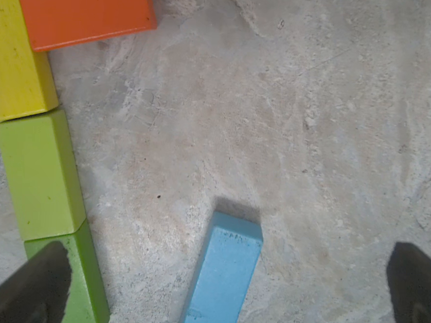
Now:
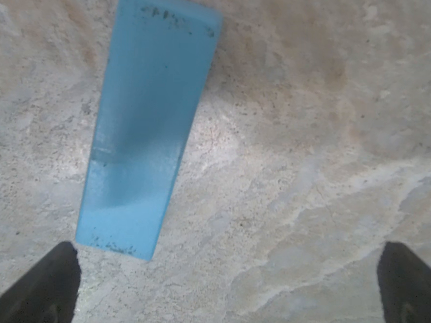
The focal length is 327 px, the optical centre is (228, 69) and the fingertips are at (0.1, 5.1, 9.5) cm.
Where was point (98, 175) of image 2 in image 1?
out of view
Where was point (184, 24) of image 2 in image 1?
[245, 240]
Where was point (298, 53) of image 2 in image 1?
[302, 244]
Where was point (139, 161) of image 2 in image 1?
[216, 316]
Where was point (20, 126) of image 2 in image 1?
[136, 290]
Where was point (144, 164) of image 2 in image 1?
[219, 318]
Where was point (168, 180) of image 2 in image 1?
out of view
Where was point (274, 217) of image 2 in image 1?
out of view
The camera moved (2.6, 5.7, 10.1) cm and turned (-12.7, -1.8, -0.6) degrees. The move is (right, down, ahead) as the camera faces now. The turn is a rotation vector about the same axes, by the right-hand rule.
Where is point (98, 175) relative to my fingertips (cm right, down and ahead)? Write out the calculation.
Same point in image 1: out of view, so can't triangulate
Depth ≈ 10.7 cm
Right of the camera ≈ -4.2 cm
Down from the camera ≈ 3.2 cm
Offset = (right, down, depth) − fingertips = (-4.2, 3.2, 10.7) − (0.1, 5.1, 9.5) = (-4.3, -1.9, 1.2) cm
Between the fingers? no
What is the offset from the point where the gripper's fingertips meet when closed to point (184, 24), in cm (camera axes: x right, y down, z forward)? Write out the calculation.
Same point in image 1: (245, 240)
Lens distortion: small, but non-square pixels can throw off triangulation
Depth ≈ 8.9 cm
Right of the camera = (x − centre x) × depth ÷ focal length = (184 − 228) × 8.9 ÷ 327 = -1.2 cm
Down from the camera = (y − centre y) × depth ÷ focal length = (24 − 69) × 8.9 ÷ 327 = -1.2 cm
Offset = (right, down, depth) − fingertips = (-1.2, -1.2, 8.9) − (0.1, 5.1, 9.5) = (-1.3, -6.3, -0.6) cm
Between the fingers? no
